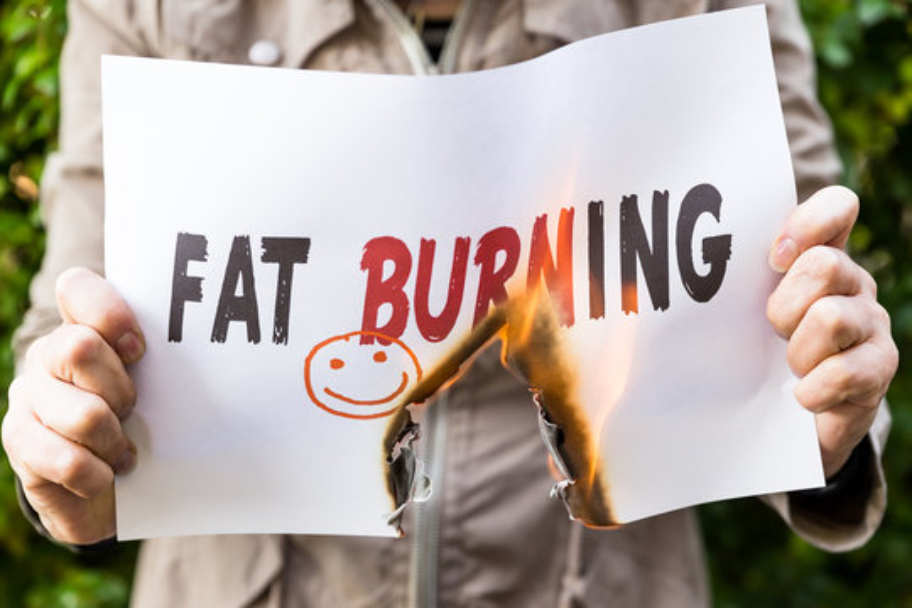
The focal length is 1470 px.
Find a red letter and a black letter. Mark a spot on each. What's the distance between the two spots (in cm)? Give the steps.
Red letter: at (548, 264), depth ≈ 62.3 cm
Black letter: at (644, 252), depth ≈ 61.6 cm
Difference in the image plane ≈ 4.0 cm
Depth difference = 62.3 − 61.6 = 0.7 cm
Straight-line distance = √(difference in the image plane² + depth difference²) = √(4.0² + 0.7²) = 4.1 cm
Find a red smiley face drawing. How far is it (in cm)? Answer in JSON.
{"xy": [360, 372], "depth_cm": 62.5}
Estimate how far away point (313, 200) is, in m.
0.629
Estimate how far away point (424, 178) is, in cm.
62.9
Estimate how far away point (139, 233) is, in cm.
62.0
